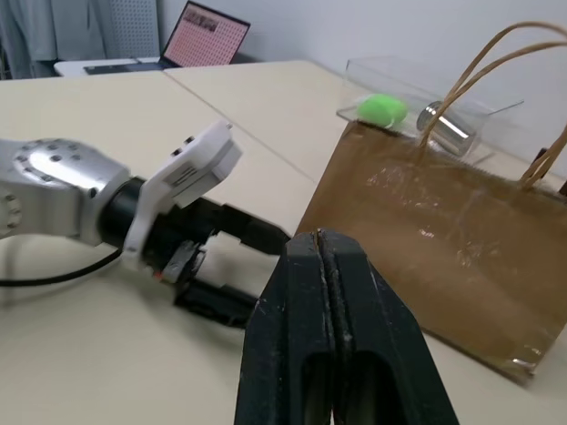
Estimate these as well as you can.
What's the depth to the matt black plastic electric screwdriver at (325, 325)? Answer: matt black plastic electric screwdriver not visible
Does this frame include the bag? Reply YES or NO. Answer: YES
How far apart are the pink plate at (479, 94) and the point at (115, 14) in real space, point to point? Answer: not in frame
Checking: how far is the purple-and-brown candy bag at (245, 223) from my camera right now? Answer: not found
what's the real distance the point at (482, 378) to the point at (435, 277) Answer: 3.2 in
